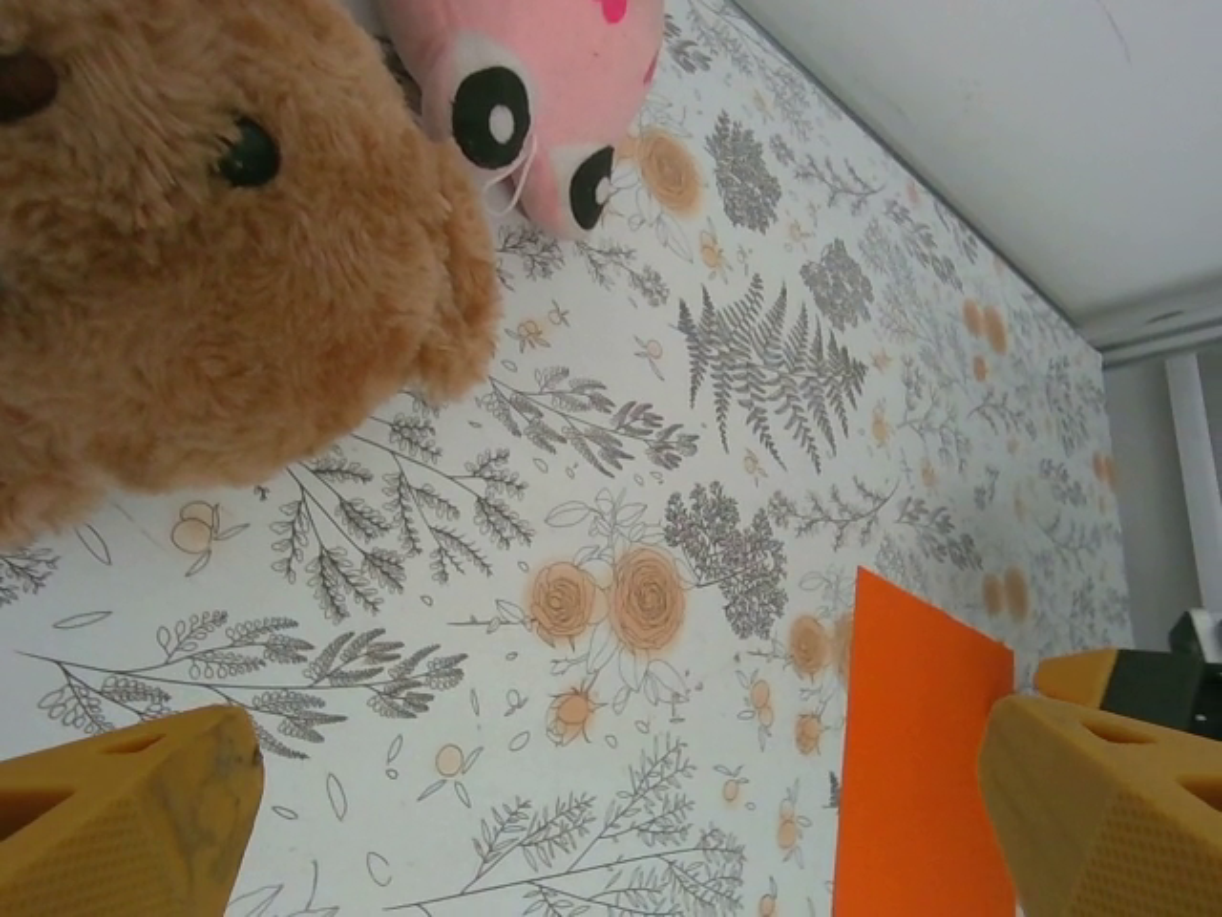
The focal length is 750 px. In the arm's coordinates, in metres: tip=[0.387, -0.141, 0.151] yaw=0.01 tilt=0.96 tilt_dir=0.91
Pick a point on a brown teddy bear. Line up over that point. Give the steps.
Brown teddy bear: pixel (243, 253)
Spot straight below the gripper: (263, 696)
Error right in the image: about -0.037 m
Error up in the image: about 0.078 m
Image right, in the arm's axes = (cos(yaw), sin(yaw)) = (cos(0.01), sin(0.01)) = (1.000, 0.010)
Image up, in the arm's axes = (-sin(yaw), cos(yaw)) = (-0.010, 1.000)
Move = error right * image right + error up * image up = -0.037 * (1.000, 0.010) + 0.078 * (-0.010, 1.000) = (-0.038, 0.078) m
New position = tip + move = (0.387, -0.141) + (-0.038, 0.078) = (0.349, -0.063) m
Distance to move = sqrt((-0.038)^2 + 0.078^2) = 0.087 m
Lined up before moving (within 0.02 m)? 0.087 >= 0.02, so no
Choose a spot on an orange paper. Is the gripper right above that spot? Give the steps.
Orange paper: pixel (919, 854)
Spot straight below the gripper: (263, 696)
Error right in the image: about 0.337 m
Error up in the image: about -0.095 m
Image right, in the arm's axes = (cos(yaw), sin(yaw)) = (cos(0.01), sin(0.01)) = (1.000, 0.010)
Image up, in the arm's axes = (-sin(yaw), cos(yaw)) = (-0.010, 1.000)
Move = error right * image right + error up * image up = 0.337 * (1.000, 0.010) + (-0.095) * (-0.010, 1.000) = (0.338, -0.092) m
New position = tip + move = (0.387, -0.141) + (0.338, -0.092) = (0.725, -0.233) m
Distance to move = sqrt(0.338^2 + (-0.092)^2) = 0.350 m
Lined up (within 0.02 m)? 0.350 >= 0.02, so no
